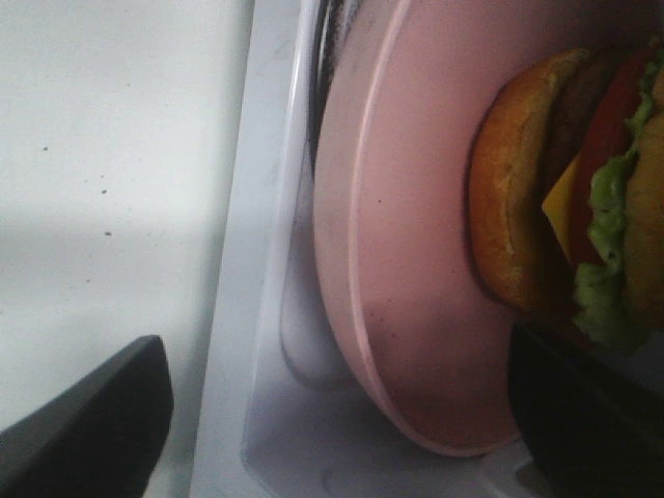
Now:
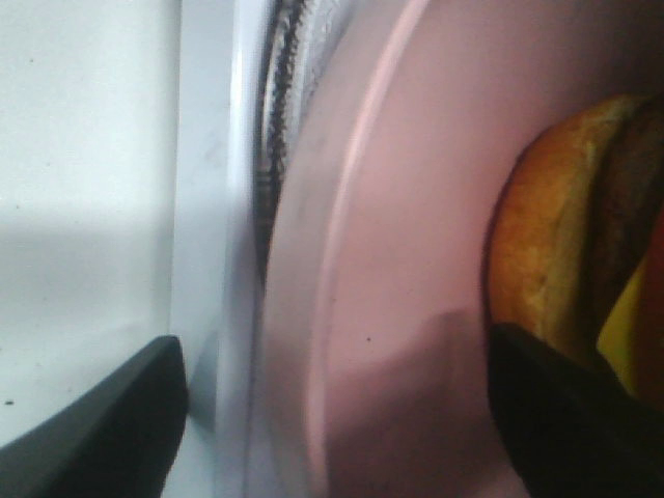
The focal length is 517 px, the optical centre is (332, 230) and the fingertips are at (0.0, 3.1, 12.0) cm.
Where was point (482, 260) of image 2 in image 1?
[466, 169]
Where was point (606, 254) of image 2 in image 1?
[555, 152]
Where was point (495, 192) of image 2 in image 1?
[480, 114]
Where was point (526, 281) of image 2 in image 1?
[497, 171]
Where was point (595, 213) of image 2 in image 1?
[551, 125]
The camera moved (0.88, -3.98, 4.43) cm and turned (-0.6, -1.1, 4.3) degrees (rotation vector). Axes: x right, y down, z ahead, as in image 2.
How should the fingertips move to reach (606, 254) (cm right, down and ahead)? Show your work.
Same point in image 1: (555, 152)
Lens distortion: small
Corrected for the turn = (555, 152) rotated by (0.6, 1.1, -4.3) degrees = (561, 129)
Disparity in y = 129 - 254 = -125 px
Pixels from centre = 129 - 230 = -101 px
Depth = (focal length * move down - pixels from centre * move ahead) / disparity = (517 * (-3.98) - (-101) * 4.43) / (-125) = (-2057.66 - (-447.43)) / (-125) = -1610.23 / (-125) = 12.9 cm
Right of the camera = (x - centre x) * depth / focal length = (606 - 332) * 12.9 / 517 = 6.8 cm
Down from the camera = (y - centre y) * depth / focal length = (254 - 230) * 12.9 / 517 = 0.6 cm
Offset = (right, down, depth) - fingertips = (6.8, 0.6, 12.9) - (0.0, 3.1, 12.0) = (6.8, -2.5, 0.9) cm
If I closed now, would that point be between the fingertips? no
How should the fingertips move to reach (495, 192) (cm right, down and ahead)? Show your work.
Same point in image 1: (480, 114)
Lens distortion: small
Corrected for the turn = (480, 114) rotated by (0.6, 1.1, -4.3) degrees = (482, 96)
Disparity in y = 96 - 192 = -96 px
Pixels from centre = 96 - 230 = -134 px
Depth = (focal length * move down - pixels from centre * move ahead) / disparity = (517 * (-3.98) - (-134) * 4.43) / (-96) = (-2057.66 - (-593.62)) / (-96) = -1464.04 / (-96) = 15.3 cm
Right of the camera = (x - centre x) * depth / focal length = (495 - 332) * 15.3 / 517 = 4.8 cm
Down from the camera = (y - centre y) * depth / focal length = (192 - 230) * 15.3 / 517 = -1.1 cm
Offset = (right, down, depth) - fingertips = (4.8, -1.1, 15.3) - (0.0, 3.1, 12.0) = (4.8, -4.2, 3.3) cm
If I closed now, would that point be between the fingertips? no
